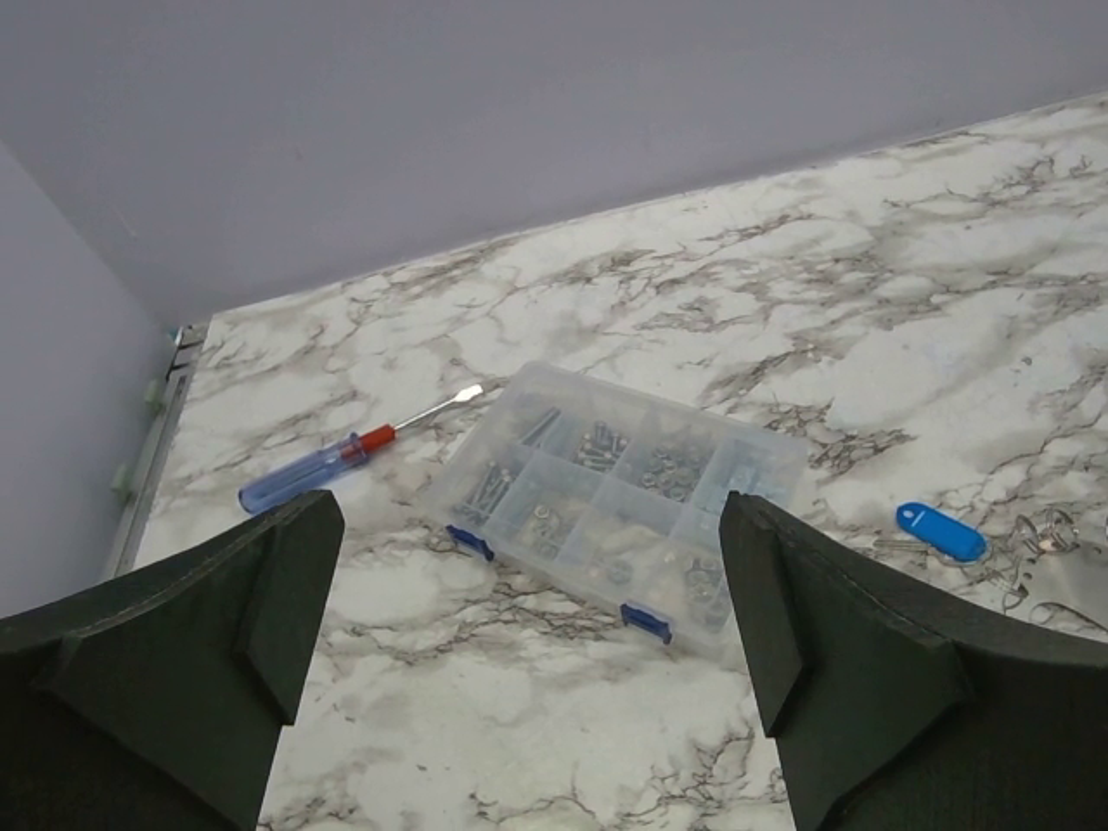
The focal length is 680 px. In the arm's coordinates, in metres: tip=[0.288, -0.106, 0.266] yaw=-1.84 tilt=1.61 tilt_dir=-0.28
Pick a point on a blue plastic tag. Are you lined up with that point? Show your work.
Blue plastic tag: at (918, 518)
Going straight down, the gripper lands at: (640, 800)
Offset right in the image: about 0.176 m
Offset up in the image: about 0.138 m
Image right, in the arm's axes = (cos(yaw), sin(yaw)) = (cos(-1.84), sin(-1.84)) = (-0.266, -0.964)
Image up, in the arm's axes = (-sin(yaw), cos(yaw)) = (0.964, -0.266)
Move = offset right * image right + offset up * image up = 0.176 * (-0.266, -0.964) + 0.138 * (0.964, -0.266) = (0.086, -0.206) m
Goal = tip + move = (0.288, -0.106) + (0.086, -0.206) = (0.374, -0.312) m
Distance to move = sqrt(0.086^2 + (-0.206)^2) = 0.223 m
Lined up (within 0.02 m)? 0.223 >= 0.02, so no
